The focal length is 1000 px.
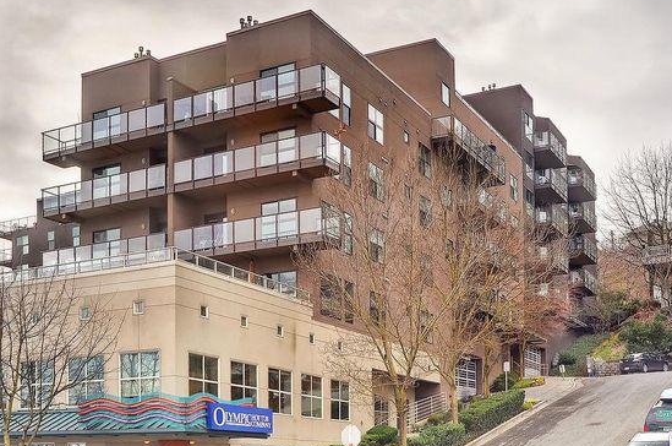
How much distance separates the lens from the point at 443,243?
44436 millimetres

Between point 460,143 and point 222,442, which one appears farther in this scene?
point 460,143

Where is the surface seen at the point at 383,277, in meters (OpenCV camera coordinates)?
(1.90, 2.16, 39.80)

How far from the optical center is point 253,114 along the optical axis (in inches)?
1729

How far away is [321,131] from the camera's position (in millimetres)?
42515

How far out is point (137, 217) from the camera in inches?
1905

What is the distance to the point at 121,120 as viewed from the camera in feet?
157

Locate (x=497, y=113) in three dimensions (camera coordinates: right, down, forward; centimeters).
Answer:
(1185, -804, 7344)

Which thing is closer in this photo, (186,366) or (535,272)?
(186,366)

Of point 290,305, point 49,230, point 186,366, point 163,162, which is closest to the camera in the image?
point 186,366

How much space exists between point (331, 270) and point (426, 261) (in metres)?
4.16

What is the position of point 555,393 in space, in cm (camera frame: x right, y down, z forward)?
(1231, 959, 5621)

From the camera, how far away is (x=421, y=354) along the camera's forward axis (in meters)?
49.4

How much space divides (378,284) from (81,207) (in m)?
17.0

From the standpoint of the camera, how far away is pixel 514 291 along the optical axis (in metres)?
51.0

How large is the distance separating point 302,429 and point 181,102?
52.2 feet

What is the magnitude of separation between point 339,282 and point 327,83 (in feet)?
27.7

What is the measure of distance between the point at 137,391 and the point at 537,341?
3796cm

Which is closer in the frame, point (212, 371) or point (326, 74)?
point (212, 371)

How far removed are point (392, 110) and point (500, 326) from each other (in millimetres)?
11986

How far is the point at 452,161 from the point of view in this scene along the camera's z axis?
2039 inches

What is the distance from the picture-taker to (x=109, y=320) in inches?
1385

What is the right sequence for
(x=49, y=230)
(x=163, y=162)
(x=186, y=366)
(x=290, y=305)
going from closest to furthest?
(x=186, y=366)
(x=290, y=305)
(x=163, y=162)
(x=49, y=230)
